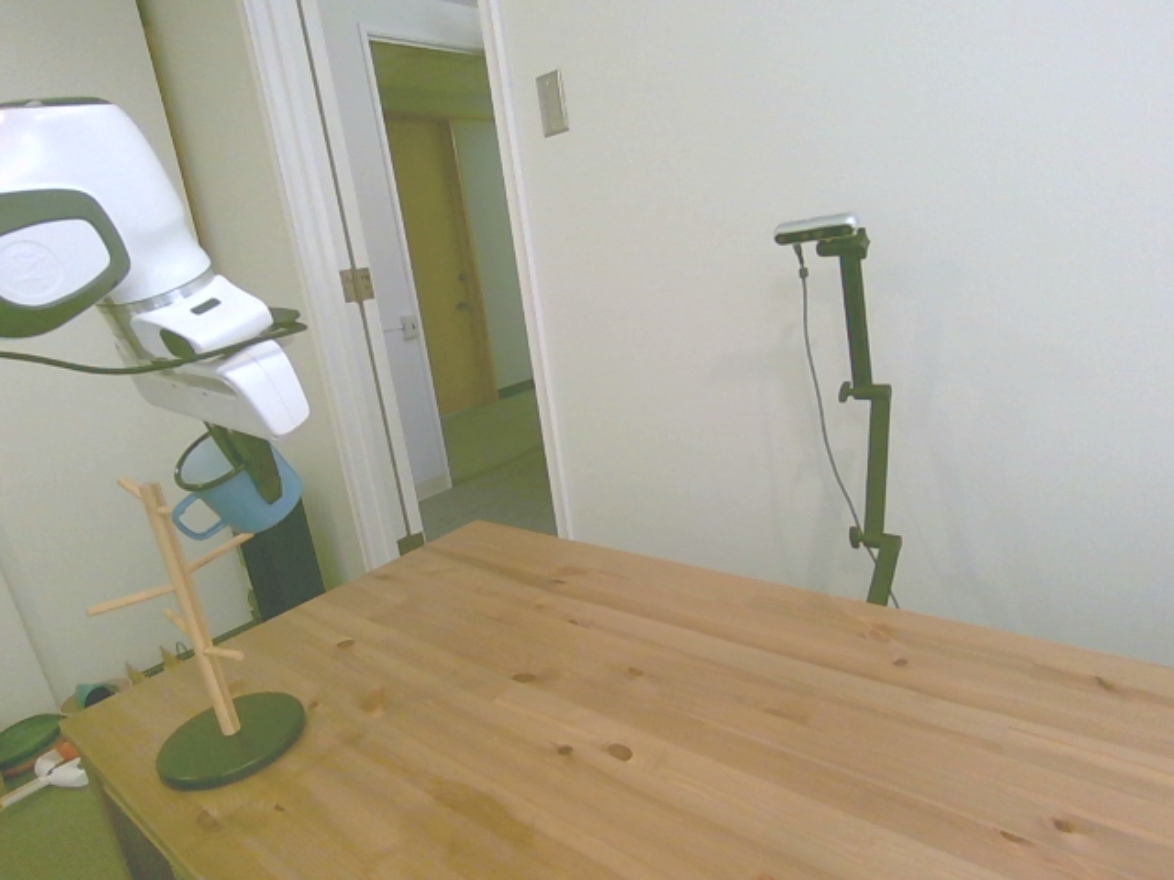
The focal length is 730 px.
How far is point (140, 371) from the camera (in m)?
0.64
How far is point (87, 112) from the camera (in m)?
0.48
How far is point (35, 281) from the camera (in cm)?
45.1
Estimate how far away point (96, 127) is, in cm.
48.3
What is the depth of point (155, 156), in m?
0.52
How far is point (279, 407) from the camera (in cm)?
56.7
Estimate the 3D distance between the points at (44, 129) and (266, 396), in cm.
21.5
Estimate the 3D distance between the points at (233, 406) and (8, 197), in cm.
19.7
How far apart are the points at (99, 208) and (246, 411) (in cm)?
17.0
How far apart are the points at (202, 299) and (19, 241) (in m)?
0.12
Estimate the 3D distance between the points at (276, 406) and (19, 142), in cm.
22.6
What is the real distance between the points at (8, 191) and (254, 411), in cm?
20.2
